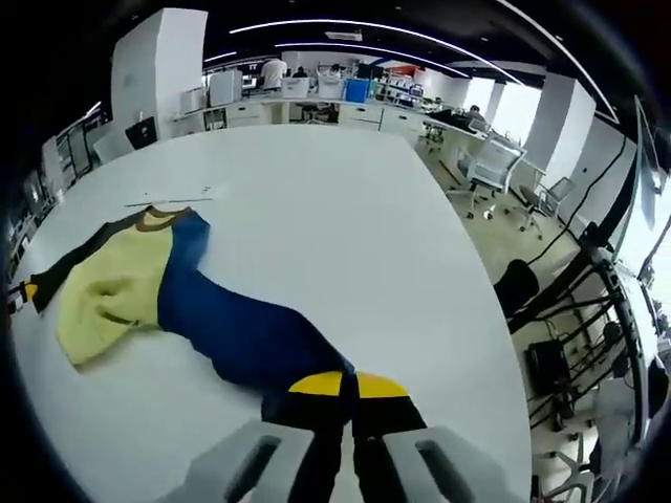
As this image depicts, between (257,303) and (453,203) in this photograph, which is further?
(453,203)

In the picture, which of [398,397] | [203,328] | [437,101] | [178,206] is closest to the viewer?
[398,397]

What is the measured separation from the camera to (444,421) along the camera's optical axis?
0.14 m

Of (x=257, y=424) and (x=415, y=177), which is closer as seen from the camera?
(x=257, y=424)

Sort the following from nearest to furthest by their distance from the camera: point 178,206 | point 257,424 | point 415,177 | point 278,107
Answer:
point 257,424 < point 178,206 < point 415,177 < point 278,107

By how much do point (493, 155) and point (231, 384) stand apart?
236.4 cm

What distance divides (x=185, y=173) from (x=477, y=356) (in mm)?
665

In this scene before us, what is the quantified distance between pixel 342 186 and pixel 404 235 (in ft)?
0.53

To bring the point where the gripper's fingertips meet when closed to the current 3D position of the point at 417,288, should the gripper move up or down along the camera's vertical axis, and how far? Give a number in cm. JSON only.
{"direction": "up", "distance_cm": 3.3}

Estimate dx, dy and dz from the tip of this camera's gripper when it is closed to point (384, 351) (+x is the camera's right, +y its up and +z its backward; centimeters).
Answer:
(2.4, -2.0, -6.3)

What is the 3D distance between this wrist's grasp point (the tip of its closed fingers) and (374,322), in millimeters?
85

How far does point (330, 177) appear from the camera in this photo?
407 mm

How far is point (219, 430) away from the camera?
12.1 centimetres

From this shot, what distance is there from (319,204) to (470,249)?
24.9cm

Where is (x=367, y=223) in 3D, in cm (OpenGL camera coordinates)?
(3.2, 6.6, -31.6)

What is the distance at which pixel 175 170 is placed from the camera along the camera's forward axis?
41.9 cm

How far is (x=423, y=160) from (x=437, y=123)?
1.20m

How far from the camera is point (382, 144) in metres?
0.61

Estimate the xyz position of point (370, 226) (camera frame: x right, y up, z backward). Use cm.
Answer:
(3.6, 6.1, -31.1)

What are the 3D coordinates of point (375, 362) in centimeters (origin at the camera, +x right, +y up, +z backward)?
(2.7, -8.2, -18.3)

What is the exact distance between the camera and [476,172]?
1617 mm

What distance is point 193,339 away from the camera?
167 millimetres

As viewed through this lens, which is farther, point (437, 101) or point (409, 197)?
point (437, 101)

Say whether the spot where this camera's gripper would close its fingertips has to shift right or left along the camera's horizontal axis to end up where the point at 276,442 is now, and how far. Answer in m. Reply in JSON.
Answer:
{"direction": "left", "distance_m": 0.033}

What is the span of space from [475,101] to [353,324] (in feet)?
19.60

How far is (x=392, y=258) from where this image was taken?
273mm

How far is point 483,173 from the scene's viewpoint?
161.4 cm
